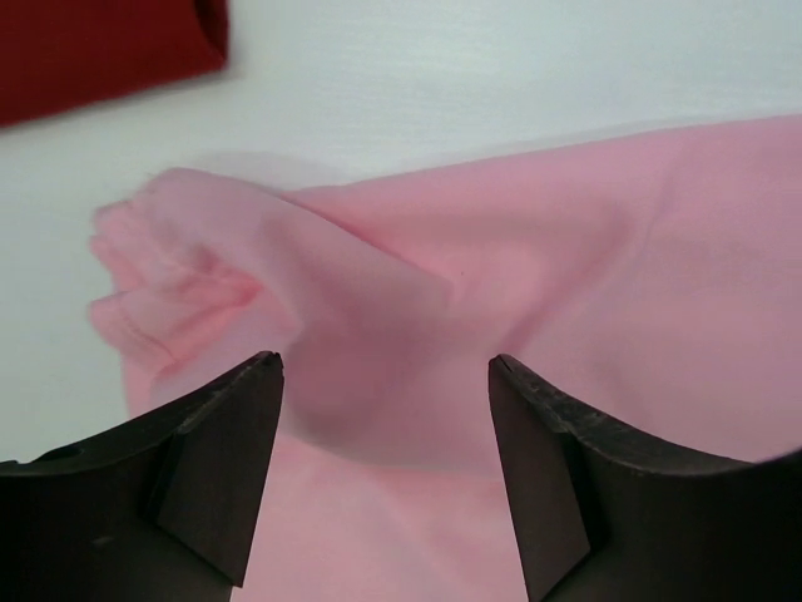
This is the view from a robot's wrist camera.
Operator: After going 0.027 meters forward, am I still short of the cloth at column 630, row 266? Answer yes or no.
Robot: Yes
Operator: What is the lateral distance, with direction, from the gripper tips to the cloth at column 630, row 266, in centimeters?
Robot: 9.3 centimeters right
